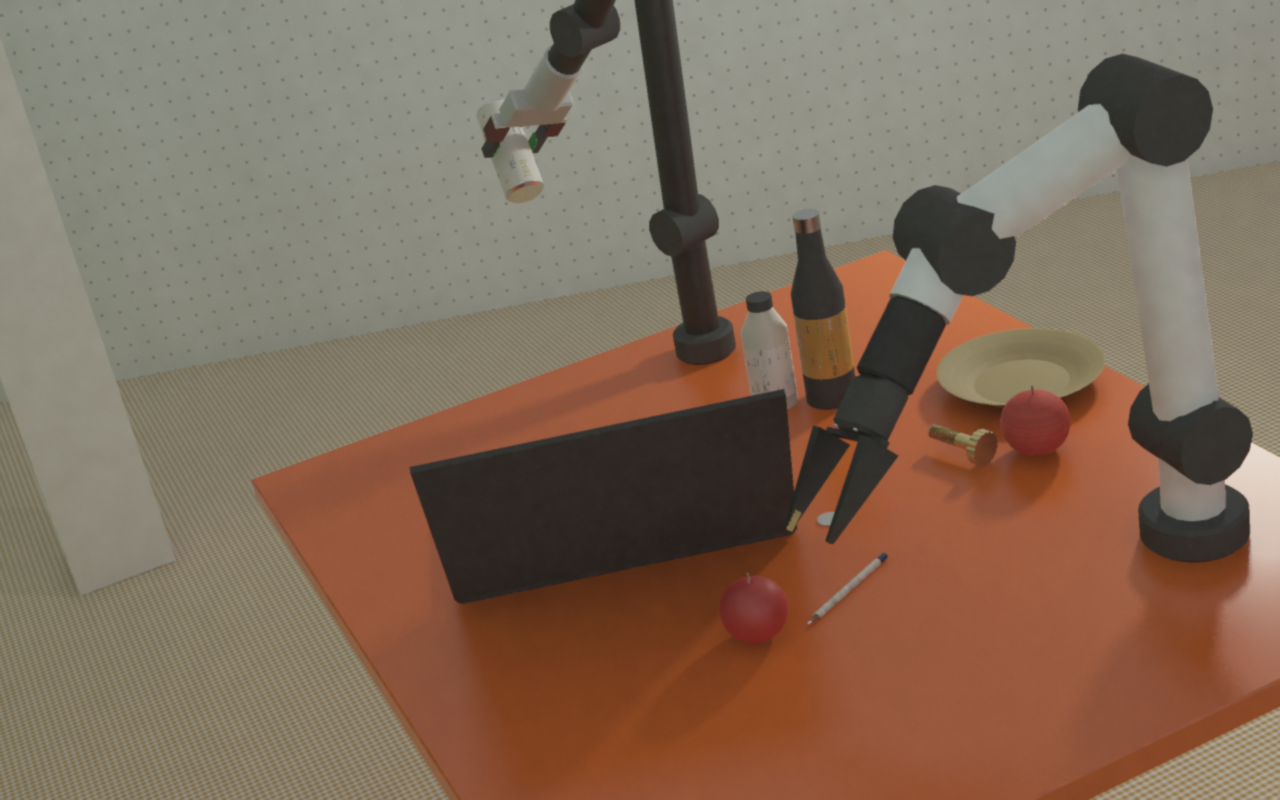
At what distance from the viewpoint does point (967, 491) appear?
1.962m

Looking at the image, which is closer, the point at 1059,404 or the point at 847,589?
the point at 847,589

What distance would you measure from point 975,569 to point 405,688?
1.842 ft

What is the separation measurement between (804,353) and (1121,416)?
0.357 m

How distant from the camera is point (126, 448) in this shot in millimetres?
3714

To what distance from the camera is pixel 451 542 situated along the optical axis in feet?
6.089

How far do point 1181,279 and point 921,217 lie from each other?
0.233m

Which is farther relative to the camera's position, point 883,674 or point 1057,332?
point 1057,332

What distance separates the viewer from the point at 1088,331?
4.042m

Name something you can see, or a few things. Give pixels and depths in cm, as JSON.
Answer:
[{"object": "pen", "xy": [849, 587], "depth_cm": 183.1}, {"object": "bottle", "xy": [767, 349], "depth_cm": 215.4}]

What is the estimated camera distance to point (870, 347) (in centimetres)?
166.3

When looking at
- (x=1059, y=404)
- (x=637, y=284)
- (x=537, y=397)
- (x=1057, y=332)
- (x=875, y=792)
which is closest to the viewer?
(x=875, y=792)

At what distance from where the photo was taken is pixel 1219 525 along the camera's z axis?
1.762 meters

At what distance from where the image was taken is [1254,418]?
3.603 meters

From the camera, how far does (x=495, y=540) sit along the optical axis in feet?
6.122

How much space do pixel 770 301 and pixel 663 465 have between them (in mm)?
392

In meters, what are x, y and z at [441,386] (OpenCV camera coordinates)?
(-0.457, -0.031, 4.363)

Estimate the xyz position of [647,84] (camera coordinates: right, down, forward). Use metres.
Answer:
(0.009, -0.365, 2.190)
